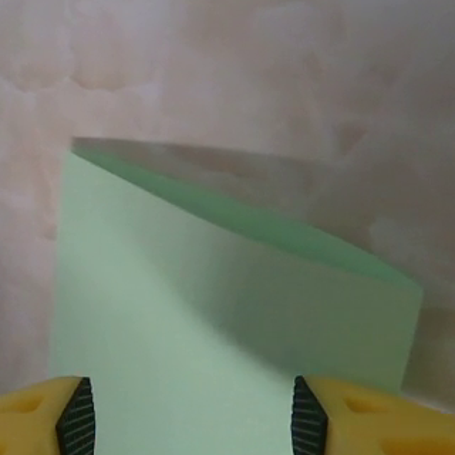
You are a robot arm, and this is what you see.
[request] The gripper tips — how far from the thin pale mint-green paper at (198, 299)? Use millimeters.
[reply] 34 millimetres
